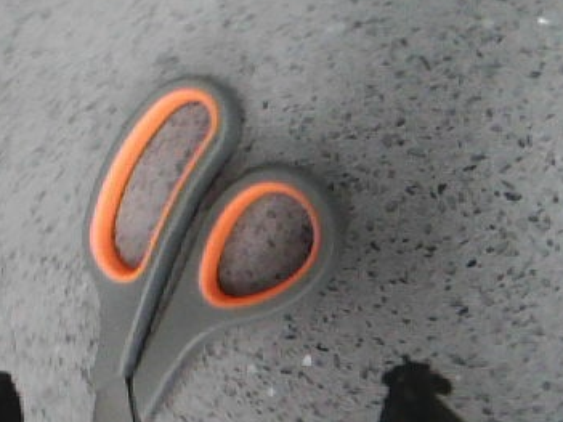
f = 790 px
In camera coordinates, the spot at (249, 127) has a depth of 0.246 meters.
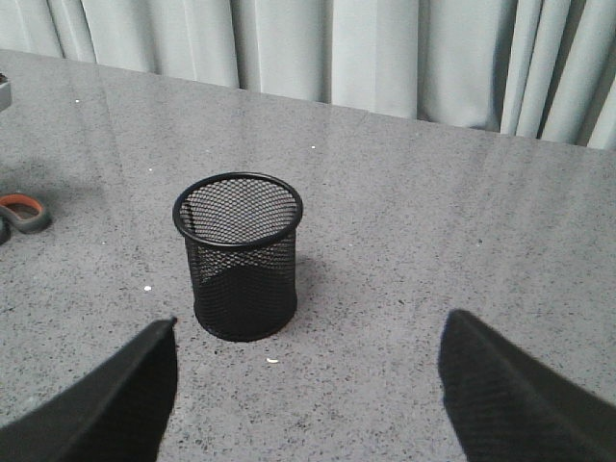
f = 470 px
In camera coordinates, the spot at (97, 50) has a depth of 0.806 meters.
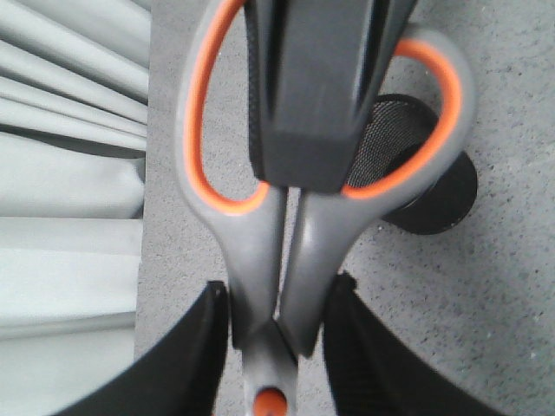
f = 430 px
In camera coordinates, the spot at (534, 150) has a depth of 0.326 meters.
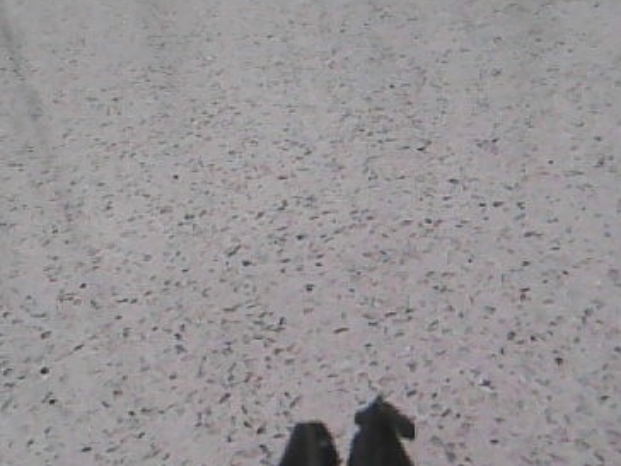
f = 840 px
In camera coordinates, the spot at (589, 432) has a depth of 0.166 meters.
